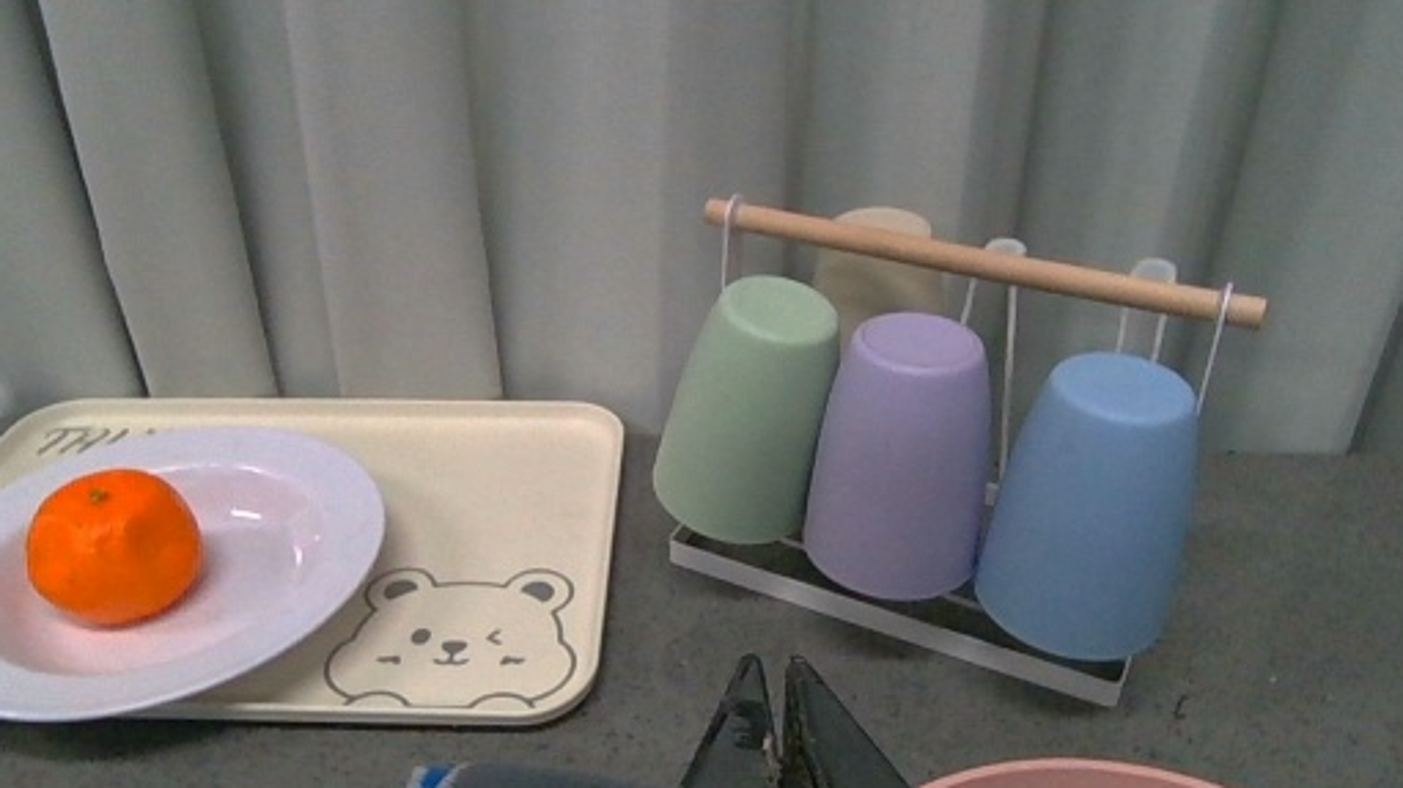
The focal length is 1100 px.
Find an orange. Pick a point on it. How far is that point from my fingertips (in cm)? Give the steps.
Where the fingertips would meet: pixel (740, 684), depth ≈ 10.0 cm
Orange: pixel (113, 542), depth ≈ 49.8 cm
Forward = object depth - fingertip depth = 49.8 - 10.0 = 39.8 cm
Right of the fingertips ≈ -25.6 cm
Down from the fingertips ≈ 2.5 cm
Total distance = √(forward² + right² + down²) = √(39.8² + (-25.6)² + 2.5²) = 47.4 cm
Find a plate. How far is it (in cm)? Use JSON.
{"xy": [289, 514], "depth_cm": 59.3}
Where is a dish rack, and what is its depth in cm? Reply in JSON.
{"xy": [948, 624], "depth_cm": 51.2}
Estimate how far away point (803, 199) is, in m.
0.65
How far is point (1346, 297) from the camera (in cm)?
62.2
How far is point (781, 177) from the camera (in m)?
0.62
